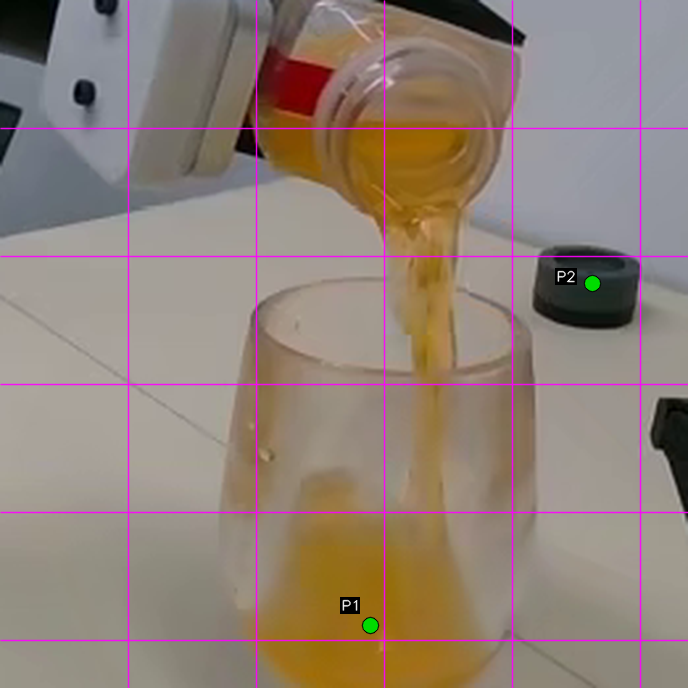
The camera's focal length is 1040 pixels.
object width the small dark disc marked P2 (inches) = 2.4
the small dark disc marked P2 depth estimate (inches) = 25.5
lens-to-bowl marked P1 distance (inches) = 8.8
